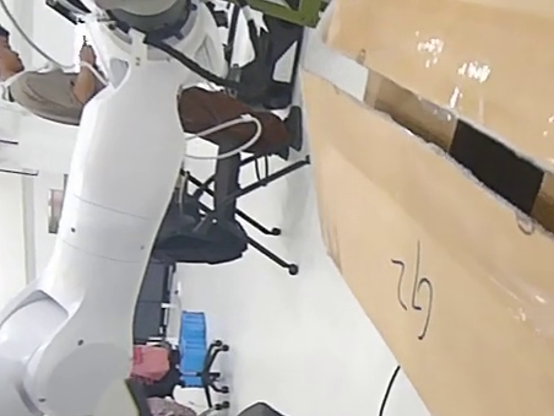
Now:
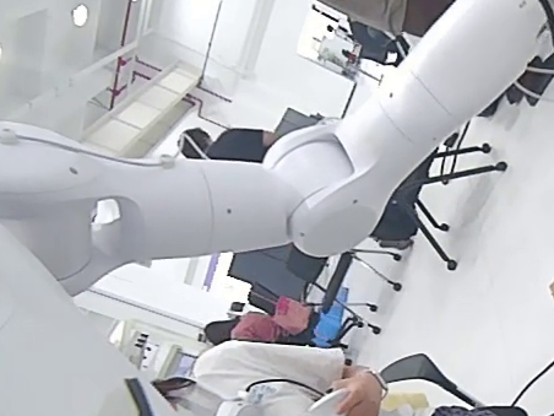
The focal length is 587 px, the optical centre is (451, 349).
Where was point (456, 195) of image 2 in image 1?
[276, 197]
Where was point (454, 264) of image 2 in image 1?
[294, 268]
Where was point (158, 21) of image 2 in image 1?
out of view
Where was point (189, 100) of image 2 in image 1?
out of view
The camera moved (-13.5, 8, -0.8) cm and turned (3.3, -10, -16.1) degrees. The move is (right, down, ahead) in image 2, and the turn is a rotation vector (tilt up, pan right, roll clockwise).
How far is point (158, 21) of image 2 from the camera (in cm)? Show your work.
In image 1: out of view, so can't triangulate
Depth by eye ≈ 533.7 cm
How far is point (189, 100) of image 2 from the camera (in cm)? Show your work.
In image 1: out of view, so can't triangulate
Depth by eye ≈ 547.2 cm
